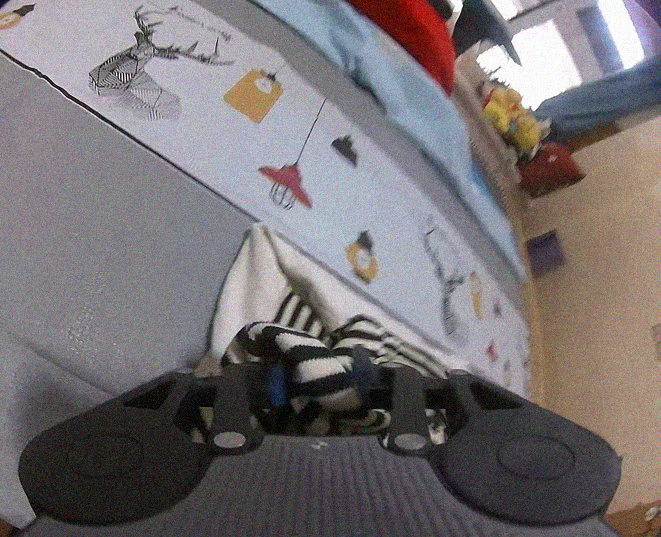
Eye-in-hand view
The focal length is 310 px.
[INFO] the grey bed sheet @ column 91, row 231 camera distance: 18.7cm
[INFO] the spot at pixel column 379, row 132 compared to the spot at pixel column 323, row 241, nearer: the spot at pixel column 323, row 241
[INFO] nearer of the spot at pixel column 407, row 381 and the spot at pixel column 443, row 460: the spot at pixel column 443, row 460
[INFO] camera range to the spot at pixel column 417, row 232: 53.8cm
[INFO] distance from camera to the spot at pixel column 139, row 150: 23.0cm
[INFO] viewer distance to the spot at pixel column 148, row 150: 23.6cm
